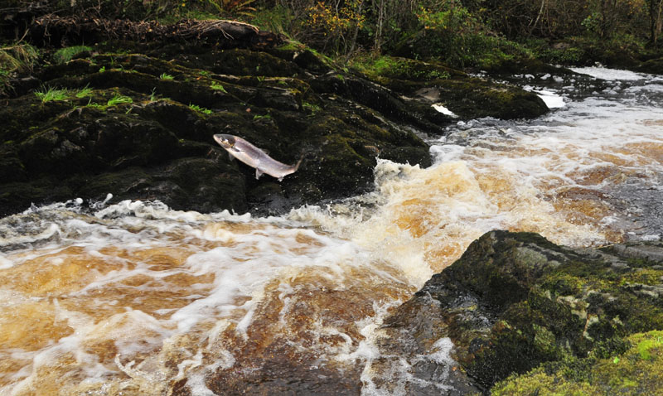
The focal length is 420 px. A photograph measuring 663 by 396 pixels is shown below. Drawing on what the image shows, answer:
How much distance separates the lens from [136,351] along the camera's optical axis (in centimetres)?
295

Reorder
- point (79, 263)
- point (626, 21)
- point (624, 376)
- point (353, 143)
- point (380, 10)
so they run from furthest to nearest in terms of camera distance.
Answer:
point (626, 21), point (380, 10), point (353, 143), point (79, 263), point (624, 376)

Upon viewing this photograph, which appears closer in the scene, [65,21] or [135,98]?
[135,98]

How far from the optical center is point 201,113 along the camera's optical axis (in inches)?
257

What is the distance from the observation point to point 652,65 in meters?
15.8

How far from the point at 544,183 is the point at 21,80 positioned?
8500 mm

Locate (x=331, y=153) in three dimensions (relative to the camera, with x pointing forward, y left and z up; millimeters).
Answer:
(6695, 7, 702)

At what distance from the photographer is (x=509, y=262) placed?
9.98 feet

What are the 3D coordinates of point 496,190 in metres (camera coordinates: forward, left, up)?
(6.57, -2.56, 0.11)

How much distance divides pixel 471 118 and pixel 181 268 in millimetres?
8502

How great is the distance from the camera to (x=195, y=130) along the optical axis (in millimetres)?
6383

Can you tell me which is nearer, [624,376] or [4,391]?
[624,376]

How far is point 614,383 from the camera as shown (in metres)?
1.74

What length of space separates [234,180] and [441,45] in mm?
12723

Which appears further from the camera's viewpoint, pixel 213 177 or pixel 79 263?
pixel 213 177

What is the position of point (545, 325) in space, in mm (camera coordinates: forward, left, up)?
(2293, -1162, -690)

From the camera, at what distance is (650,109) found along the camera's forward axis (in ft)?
35.6

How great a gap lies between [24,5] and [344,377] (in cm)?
1006

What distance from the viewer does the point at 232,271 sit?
4.20 m

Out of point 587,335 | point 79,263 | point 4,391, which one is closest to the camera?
point 587,335

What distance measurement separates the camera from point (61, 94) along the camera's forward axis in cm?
611

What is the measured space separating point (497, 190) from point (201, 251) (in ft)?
14.8

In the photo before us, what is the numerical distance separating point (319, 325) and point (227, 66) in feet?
21.6
